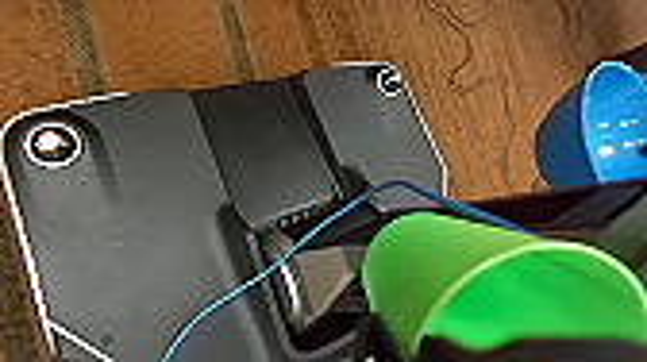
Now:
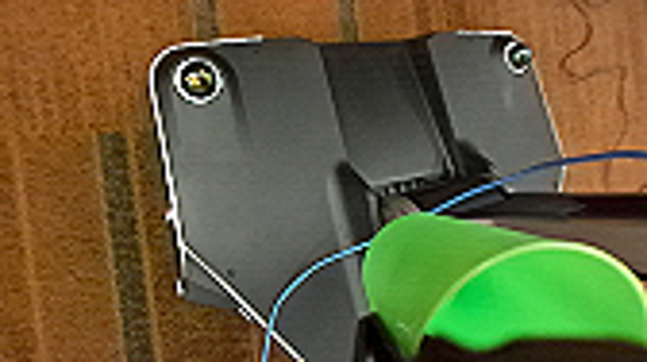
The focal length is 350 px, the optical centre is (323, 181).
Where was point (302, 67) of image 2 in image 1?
[172, 118]
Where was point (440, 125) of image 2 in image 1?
[325, 153]
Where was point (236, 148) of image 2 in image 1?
[105, 208]
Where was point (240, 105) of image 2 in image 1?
[106, 164]
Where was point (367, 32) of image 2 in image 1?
[263, 70]
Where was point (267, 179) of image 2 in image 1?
[142, 234]
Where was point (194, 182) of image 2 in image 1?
[56, 250]
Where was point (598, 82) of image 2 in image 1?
[485, 91]
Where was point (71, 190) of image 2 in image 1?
out of view
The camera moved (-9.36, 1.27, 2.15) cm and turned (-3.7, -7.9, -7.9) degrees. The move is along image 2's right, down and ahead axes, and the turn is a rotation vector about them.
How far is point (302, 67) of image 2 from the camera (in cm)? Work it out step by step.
Match in image 1: (172, 118)
Lens distortion: small
With the camera's turn undone = (172, 118) rotated by (3.7, 7.9, 7.9) degrees = (236, 81)
Shift in x = 236 − 302 = -66 px
Pixels from centre = 236 − 323 = -87 px
Depth = (focal length × move right − pixels from centre × move ahead) / shift = (350 × (-9.36) − (-87) × 2.15) / (-66) = (-3276 − (-187.05)) / (-66) = -3088.95 / (-66) = 46.8 cm
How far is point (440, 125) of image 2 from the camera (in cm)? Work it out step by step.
Match in image 1: (325, 153)
Lens distortion: small
With the camera's turn undone = (325, 153) rotated by (3.7, 7.9, 7.9) degrees = (379, 134)
Shift in x = 379 − 440 = -61 px
Pixels from centre = 379 − 323 = 56 px
Depth = (focal length × move right − pixels from centre × move ahead) / shift = (350 × (-9.36) − 56 × 2.15) / (-61) = (-3276 − 120.4) / (-61) = -3396.4 / (-61) = 55.7 cm
